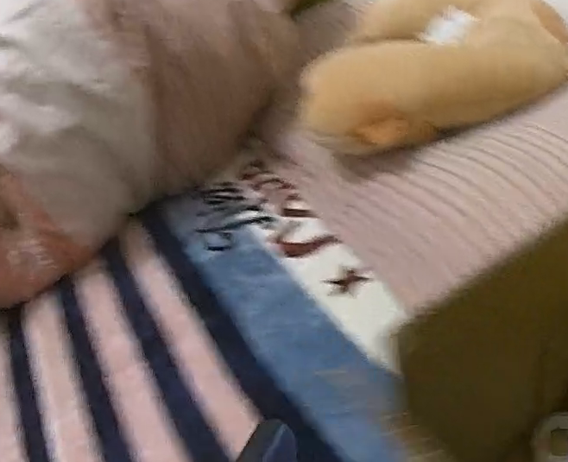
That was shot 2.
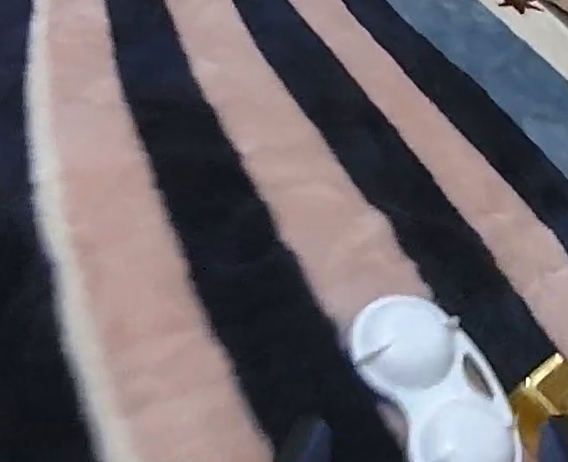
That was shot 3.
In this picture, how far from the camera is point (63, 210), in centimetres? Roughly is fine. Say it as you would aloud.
sixteen centimetres

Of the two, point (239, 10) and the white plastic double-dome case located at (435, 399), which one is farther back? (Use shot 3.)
point (239, 10)

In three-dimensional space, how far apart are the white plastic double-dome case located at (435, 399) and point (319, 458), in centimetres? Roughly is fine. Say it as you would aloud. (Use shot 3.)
four centimetres

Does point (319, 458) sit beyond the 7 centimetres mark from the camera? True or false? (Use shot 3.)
true

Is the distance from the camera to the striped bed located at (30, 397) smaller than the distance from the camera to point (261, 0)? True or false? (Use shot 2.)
true

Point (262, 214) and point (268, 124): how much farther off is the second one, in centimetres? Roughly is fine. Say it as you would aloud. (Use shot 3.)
three centimetres

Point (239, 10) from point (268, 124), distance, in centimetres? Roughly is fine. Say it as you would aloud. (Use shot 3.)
ten centimetres

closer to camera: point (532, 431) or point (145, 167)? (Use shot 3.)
point (532, 431)

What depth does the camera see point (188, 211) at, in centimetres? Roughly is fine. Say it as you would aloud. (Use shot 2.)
sixty-three centimetres

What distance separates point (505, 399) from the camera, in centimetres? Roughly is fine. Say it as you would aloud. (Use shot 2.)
twenty-five centimetres

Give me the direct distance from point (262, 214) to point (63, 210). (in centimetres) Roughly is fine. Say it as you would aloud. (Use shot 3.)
seven centimetres

